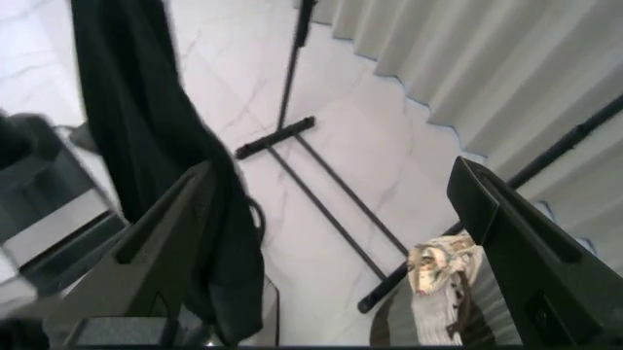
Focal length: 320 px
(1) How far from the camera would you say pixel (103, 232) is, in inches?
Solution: 19.2 in.
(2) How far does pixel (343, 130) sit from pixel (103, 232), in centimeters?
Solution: Close to 111.3 cm.
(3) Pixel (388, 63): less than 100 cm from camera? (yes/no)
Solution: No
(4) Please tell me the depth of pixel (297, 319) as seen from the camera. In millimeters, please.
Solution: 958 mm or so.
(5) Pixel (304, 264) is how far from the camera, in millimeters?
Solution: Somewhere near 1056 mm.
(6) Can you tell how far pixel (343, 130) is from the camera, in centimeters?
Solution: 145.1 cm.
